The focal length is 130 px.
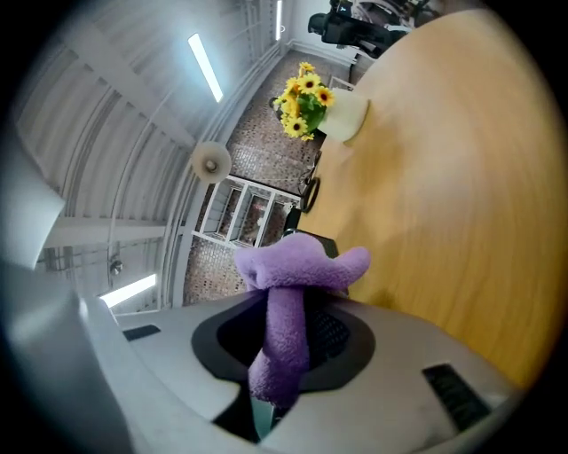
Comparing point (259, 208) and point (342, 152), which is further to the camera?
point (259, 208)

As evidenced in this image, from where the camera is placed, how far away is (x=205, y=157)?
1.341 ft

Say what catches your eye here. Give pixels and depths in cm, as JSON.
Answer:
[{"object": "cloth", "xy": [292, 292], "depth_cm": 8.2}]

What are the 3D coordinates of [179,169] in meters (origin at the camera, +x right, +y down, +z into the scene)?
(-2.087, -1.064, 2.158)

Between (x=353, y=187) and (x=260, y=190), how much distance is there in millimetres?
2418

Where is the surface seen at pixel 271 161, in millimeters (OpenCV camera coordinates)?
(-277, -1237, 2547)

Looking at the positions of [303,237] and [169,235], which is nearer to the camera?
[303,237]

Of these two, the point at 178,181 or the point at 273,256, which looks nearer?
the point at 273,256

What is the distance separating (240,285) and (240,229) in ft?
3.762

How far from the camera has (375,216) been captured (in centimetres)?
13.3

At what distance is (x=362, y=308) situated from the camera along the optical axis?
0.066 metres

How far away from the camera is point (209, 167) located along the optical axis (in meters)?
0.449

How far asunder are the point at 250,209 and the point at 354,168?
7.924ft

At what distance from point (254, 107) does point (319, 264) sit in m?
3.752

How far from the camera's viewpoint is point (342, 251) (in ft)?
0.600

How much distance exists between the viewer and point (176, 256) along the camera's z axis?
232.6 cm

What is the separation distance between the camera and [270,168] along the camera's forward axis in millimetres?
2547

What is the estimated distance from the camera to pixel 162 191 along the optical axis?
191.8 centimetres
